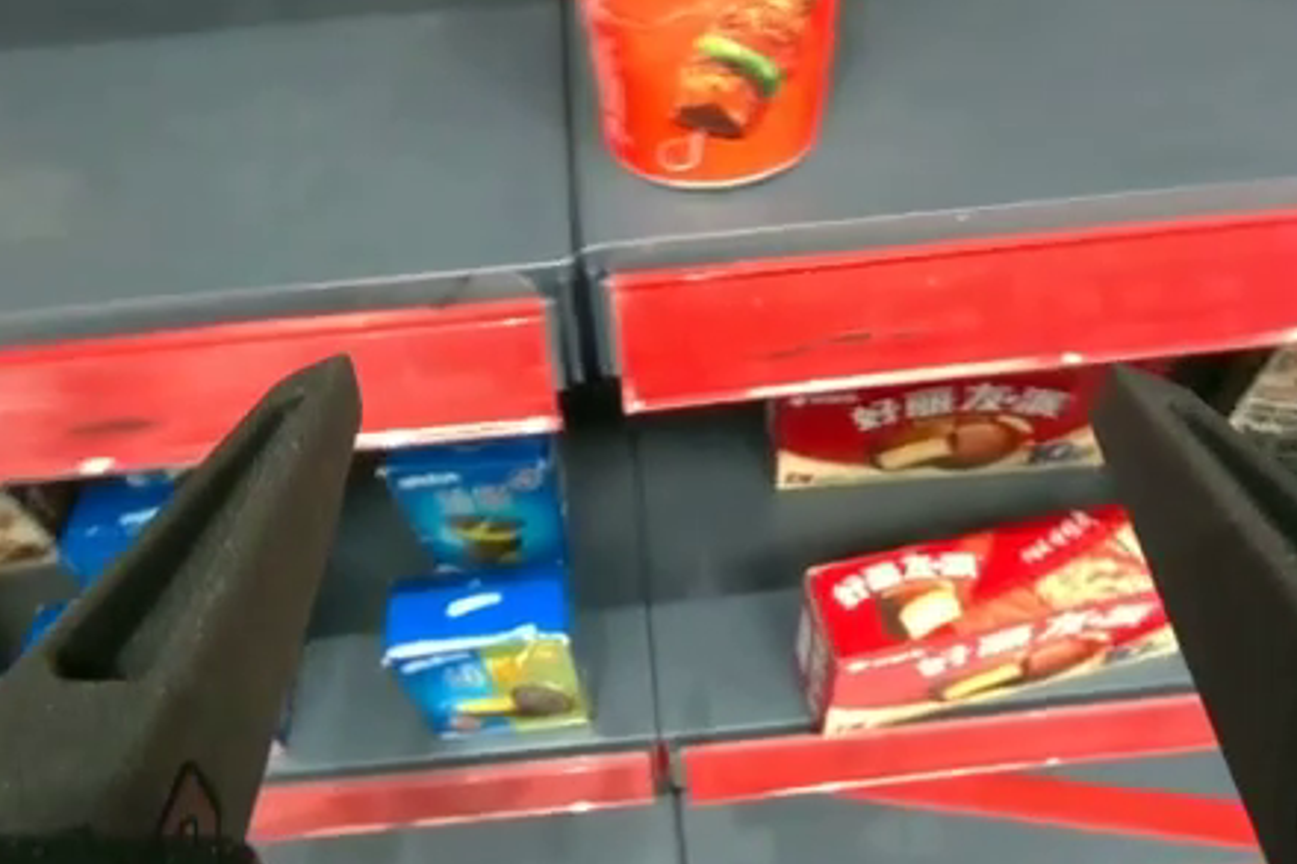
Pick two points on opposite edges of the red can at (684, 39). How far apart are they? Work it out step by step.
Physical span ≈ 6.8 cm
Endpoints: (591, 39), (832, 39)
Span in pixels = 832 - 591 = 241 px
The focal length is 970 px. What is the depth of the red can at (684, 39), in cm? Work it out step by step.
Distance from the camera = focal length * physical span / span in pixels = 970 * 6.8 / 241 = 27.4 cm
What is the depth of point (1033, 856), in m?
0.816
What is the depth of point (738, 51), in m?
0.258
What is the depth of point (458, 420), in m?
0.289
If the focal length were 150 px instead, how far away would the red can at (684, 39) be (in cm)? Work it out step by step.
Distance from the camera = focal length * physical span / span in pixels = 150 * 6.8 / 241 = 4.2 cm
